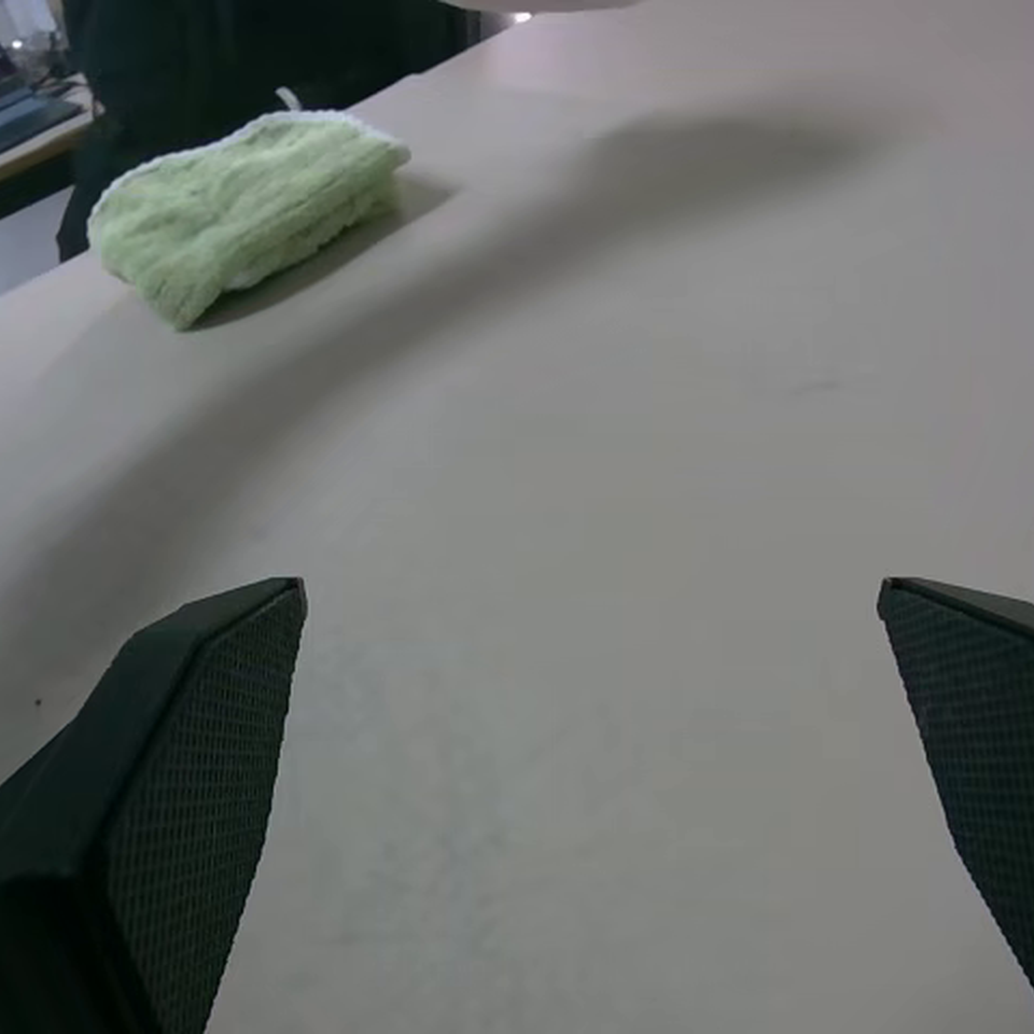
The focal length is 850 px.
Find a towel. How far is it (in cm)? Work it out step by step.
Pixel: (197, 225)
Edge pixels: (114, 275), (369, 127)
Size in pixels = √((369 − 114)² + (275 − 127)²) = 295 px
Actual size ≈ 16.5 cm
Depth = focal length × actual size ÷ size in pixels = 850 × 16.5 ÷ 295 = 47.5 cm
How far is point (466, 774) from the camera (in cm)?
21.0
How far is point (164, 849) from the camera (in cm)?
6.4
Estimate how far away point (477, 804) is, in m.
0.203
